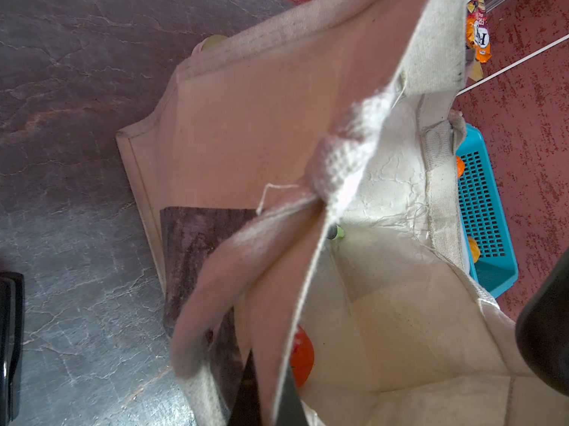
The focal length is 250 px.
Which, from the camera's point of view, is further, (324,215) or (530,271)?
(530,271)

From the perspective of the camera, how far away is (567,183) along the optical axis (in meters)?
0.589

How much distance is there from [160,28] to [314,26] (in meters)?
0.313

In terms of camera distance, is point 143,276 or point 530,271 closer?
point 143,276

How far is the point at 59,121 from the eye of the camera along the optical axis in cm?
23.4

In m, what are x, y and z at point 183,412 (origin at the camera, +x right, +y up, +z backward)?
(-0.105, -0.192, -0.255)

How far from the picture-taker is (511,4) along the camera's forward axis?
2.064 feet

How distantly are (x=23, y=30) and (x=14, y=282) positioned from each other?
9.04 inches

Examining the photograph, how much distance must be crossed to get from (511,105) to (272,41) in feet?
2.538

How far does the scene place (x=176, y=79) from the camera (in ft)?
0.551

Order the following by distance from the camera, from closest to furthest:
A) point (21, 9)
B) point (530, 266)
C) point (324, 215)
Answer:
point (324, 215) < point (21, 9) < point (530, 266)

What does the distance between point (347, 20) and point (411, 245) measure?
0.878 ft

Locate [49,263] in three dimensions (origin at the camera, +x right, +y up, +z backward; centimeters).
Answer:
(-21.1, -4.2, -21.2)

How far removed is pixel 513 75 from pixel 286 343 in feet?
2.789

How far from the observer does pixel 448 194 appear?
29.5cm

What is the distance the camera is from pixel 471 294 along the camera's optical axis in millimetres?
257

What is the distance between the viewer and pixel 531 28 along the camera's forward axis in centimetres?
60.9

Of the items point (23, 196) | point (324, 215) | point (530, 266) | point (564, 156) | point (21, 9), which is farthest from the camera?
point (530, 266)

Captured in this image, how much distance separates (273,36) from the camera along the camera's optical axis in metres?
0.117

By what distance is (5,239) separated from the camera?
0.646 ft

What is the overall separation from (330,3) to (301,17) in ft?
0.043

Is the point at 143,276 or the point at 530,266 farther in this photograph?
the point at 530,266

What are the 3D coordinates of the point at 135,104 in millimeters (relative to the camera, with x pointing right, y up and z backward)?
(-174, 117, -280)
